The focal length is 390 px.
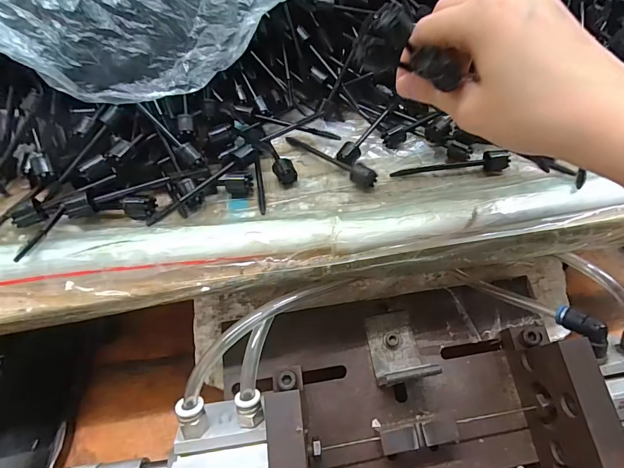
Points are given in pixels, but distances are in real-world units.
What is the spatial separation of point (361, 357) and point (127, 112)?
0.240 meters

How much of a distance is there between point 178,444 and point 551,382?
224mm

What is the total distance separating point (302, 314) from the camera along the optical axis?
11.82 inches

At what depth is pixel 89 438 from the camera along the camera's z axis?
30.8 cm

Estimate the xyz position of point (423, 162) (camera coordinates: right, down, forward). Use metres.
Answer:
(0.087, -0.055, 0.292)

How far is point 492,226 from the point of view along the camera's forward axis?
0.767 feet

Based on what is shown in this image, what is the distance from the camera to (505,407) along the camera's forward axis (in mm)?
268

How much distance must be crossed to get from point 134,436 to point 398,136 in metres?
0.312

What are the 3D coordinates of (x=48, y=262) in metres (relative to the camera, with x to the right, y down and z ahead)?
(-0.148, 0.016, 0.233)

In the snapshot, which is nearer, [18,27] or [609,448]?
[609,448]

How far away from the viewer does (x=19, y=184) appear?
299mm

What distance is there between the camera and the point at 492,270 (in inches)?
12.71

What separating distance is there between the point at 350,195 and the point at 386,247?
55mm

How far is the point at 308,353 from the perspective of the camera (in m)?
0.287

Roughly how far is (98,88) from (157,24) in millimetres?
55

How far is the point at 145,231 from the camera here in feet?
0.794

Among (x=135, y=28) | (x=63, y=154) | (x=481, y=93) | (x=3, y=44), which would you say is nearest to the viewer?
(x=481, y=93)

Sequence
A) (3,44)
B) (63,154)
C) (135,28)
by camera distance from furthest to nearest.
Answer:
(63,154)
(135,28)
(3,44)

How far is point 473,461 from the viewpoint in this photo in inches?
10.05

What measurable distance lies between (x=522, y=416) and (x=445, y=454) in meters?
0.063

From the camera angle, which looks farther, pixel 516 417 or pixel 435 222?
pixel 516 417

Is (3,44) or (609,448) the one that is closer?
(609,448)

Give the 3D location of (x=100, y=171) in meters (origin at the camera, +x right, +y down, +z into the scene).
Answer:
(-0.134, -0.040, 0.262)
